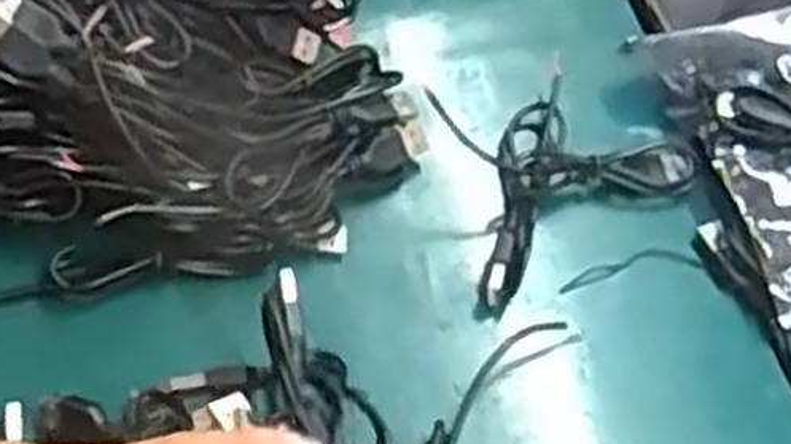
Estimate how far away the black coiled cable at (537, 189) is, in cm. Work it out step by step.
Endpoints: (428, 94), (695, 179)
Actual size: about 11.3 cm
Apparent size = sqrt((695 - 428)^2 + (179 - 94)^2) = 280 px
Focal length: about 1220 px
Depth = focal length * actual size / apparent size = 1220 * 11.3 / 280 = 49.2 cm
